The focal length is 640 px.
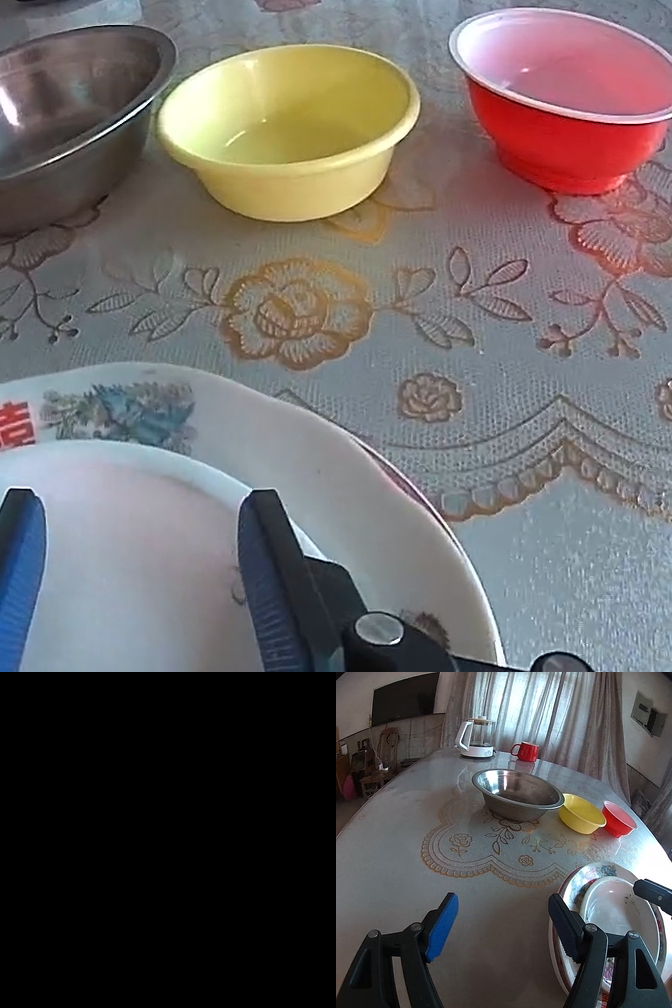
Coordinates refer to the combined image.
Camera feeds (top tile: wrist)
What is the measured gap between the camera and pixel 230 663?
0.134 m

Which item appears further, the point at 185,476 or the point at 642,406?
the point at 642,406

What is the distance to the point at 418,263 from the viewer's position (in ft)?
0.821

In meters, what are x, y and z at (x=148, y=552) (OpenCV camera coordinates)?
(-0.044, 0.053, 0.146)

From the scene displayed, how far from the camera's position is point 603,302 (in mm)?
233

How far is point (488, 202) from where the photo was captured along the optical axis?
10.79 inches

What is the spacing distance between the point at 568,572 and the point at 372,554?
0.070 metres

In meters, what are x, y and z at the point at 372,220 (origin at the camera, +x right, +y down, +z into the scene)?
(0.017, -0.048, 0.269)

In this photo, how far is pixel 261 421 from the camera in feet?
0.519

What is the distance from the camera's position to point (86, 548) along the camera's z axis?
147 millimetres

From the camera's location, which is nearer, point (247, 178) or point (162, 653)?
point (162, 653)

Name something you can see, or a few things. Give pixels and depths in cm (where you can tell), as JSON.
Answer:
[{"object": "steel bowl", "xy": [20, 125], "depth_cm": 31.5}, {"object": "yellow bowl", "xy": [291, 130], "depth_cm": 30.8}, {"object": "white floral plate", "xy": [155, 662], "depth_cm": 13.6}, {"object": "larger patterned plate", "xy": [113, 417], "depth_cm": 16.2}, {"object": "red bowl", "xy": [572, 99]}]

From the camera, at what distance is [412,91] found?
0.843 feet

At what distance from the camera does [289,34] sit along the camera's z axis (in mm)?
417

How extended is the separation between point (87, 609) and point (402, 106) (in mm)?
223

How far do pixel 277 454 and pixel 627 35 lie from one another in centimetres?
26.9

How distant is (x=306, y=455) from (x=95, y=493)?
5.4 cm

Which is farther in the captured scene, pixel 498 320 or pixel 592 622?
pixel 498 320
